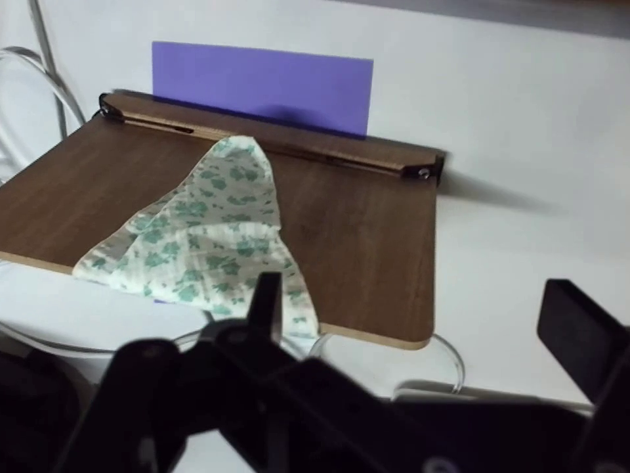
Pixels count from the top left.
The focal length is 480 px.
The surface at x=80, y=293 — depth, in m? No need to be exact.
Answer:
approx. 0.68 metres
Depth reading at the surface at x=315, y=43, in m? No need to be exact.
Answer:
approx. 0.53 metres
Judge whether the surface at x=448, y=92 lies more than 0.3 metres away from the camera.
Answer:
yes
